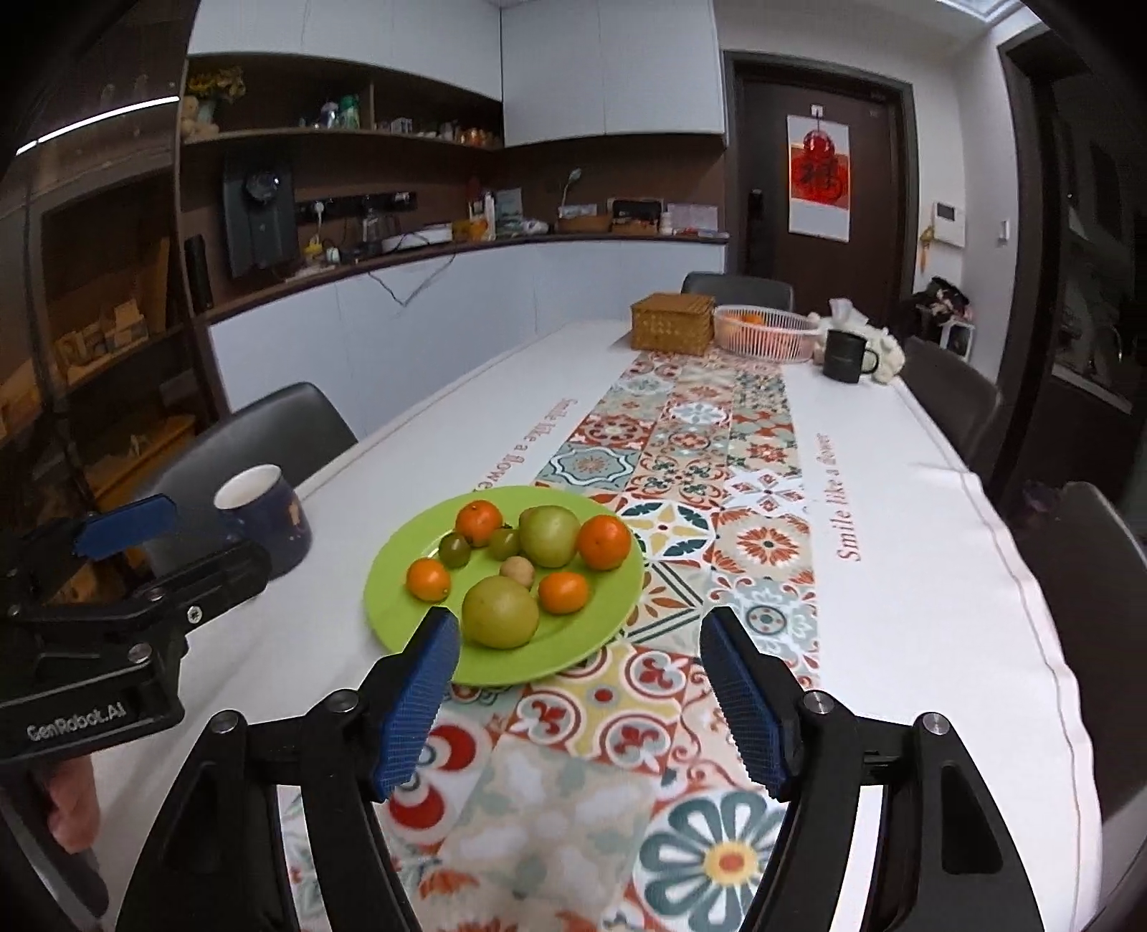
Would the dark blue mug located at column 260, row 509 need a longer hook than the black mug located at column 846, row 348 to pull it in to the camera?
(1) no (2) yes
1
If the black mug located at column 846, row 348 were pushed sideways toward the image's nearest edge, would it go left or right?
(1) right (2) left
1
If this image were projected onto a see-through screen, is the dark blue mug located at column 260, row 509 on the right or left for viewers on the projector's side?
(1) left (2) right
1
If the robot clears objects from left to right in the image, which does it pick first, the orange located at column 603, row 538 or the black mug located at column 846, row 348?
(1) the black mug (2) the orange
2
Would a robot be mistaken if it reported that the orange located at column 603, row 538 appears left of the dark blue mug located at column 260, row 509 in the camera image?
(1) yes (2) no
1
